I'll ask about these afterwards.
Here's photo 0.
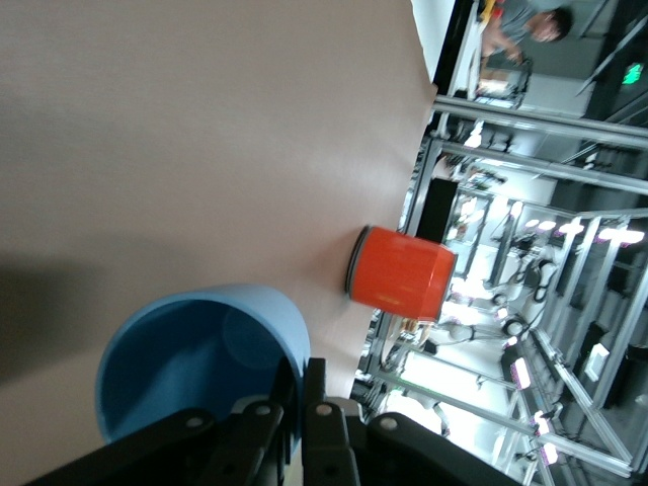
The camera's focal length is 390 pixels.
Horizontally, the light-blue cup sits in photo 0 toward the left.
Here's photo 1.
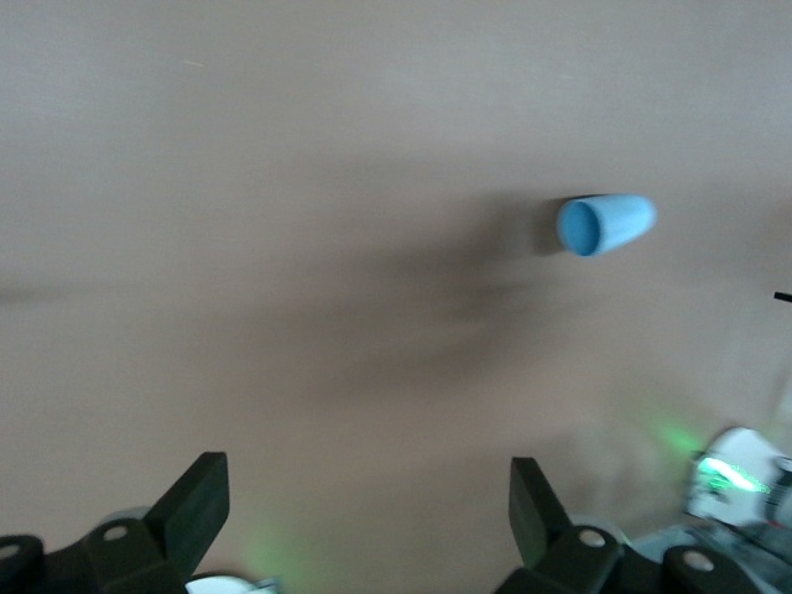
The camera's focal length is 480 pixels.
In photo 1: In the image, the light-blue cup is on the right.
